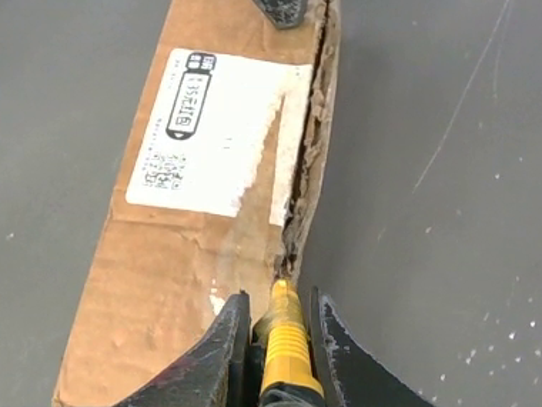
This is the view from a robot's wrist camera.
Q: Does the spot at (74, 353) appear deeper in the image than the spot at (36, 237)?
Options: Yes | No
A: No
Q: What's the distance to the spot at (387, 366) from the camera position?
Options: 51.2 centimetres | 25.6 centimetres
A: 25.6 centimetres
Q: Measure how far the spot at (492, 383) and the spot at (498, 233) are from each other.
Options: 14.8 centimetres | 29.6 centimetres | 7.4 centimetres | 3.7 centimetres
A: 7.4 centimetres
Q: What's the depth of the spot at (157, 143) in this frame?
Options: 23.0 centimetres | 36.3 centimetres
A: 23.0 centimetres
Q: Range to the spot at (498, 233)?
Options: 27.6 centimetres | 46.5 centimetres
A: 27.6 centimetres
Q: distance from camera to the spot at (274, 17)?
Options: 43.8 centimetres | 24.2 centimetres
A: 24.2 centimetres
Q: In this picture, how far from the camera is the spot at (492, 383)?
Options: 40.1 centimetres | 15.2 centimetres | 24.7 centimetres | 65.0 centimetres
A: 24.7 centimetres
